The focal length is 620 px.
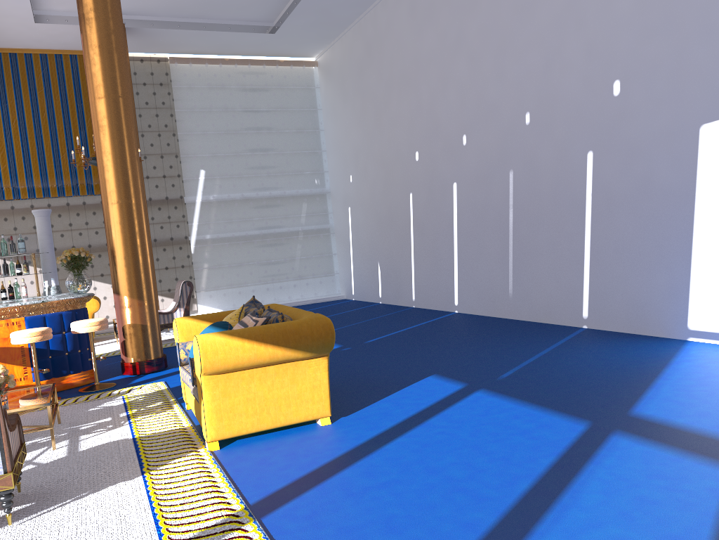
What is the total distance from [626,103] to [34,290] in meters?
7.63

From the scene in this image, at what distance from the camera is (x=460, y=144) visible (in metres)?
9.86

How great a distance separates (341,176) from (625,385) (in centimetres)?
1035

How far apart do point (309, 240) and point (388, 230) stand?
3064mm

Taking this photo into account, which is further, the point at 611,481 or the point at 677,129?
the point at 677,129

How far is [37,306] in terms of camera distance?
6959mm

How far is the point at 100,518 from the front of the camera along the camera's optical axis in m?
3.39

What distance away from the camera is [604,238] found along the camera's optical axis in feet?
24.1

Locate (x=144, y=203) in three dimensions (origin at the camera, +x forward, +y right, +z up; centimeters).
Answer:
(776, -285, 91)

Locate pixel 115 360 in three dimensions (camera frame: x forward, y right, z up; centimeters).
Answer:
(906, -375, -122)

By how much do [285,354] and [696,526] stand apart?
272 centimetres

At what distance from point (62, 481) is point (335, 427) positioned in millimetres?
1860

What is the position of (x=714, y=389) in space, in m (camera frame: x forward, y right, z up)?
(4.66, 2.56, -0.84)

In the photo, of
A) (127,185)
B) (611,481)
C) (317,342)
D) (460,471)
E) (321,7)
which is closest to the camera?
(611,481)

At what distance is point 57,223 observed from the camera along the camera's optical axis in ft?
42.2

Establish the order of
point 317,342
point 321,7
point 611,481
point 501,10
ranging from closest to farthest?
point 611,481 → point 317,342 → point 501,10 → point 321,7

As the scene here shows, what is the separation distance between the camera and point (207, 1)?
38.1 feet

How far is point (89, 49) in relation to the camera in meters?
7.41

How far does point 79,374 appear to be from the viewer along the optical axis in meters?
7.32

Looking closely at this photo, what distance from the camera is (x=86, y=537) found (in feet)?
10.4

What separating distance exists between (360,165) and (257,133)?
9.10 feet

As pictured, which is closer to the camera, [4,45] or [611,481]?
[611,481]
